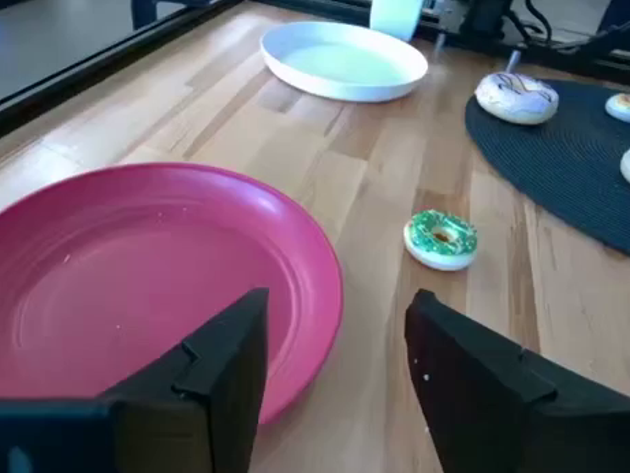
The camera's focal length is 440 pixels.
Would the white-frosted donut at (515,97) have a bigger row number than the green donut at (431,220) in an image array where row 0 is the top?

No.

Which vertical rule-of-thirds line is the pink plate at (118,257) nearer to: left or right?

Left.

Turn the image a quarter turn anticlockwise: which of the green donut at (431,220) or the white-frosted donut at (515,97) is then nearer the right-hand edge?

The green donut.

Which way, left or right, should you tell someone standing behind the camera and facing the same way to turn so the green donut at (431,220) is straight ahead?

Right.

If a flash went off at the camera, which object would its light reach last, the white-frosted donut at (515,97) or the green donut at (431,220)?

The white-frosted donut.

